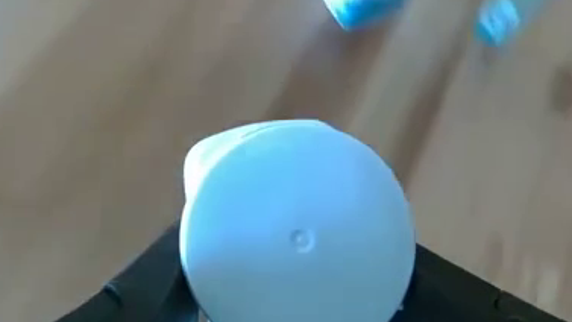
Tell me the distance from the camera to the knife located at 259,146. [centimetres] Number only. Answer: no knife visible
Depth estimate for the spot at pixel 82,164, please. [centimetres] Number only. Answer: 24.9
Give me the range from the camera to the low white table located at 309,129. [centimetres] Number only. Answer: not in view
